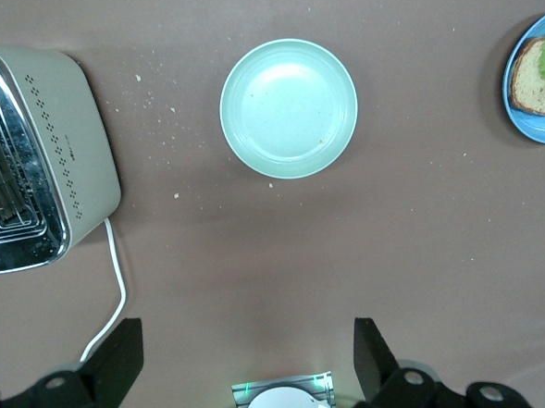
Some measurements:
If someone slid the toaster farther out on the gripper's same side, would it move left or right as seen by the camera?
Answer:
left
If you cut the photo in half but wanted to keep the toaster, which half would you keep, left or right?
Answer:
left
